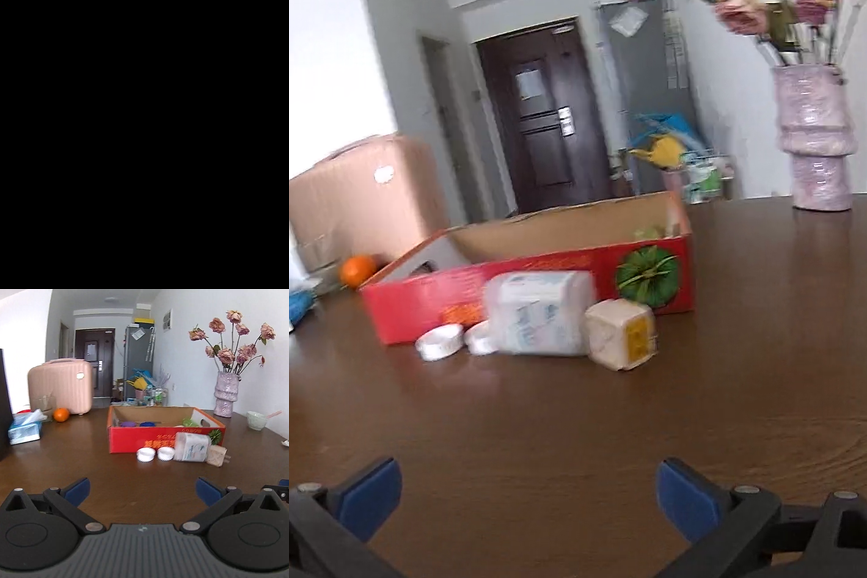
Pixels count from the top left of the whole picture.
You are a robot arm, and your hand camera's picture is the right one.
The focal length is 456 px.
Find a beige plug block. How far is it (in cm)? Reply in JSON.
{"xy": [620, 335], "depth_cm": 31.2}
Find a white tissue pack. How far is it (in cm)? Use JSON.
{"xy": [539, 313], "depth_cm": 34.6}
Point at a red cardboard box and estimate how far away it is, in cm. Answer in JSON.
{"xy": [433, 300], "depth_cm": 43.2}
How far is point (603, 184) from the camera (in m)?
4.63
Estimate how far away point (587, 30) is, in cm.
379.5
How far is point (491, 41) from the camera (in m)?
4.04
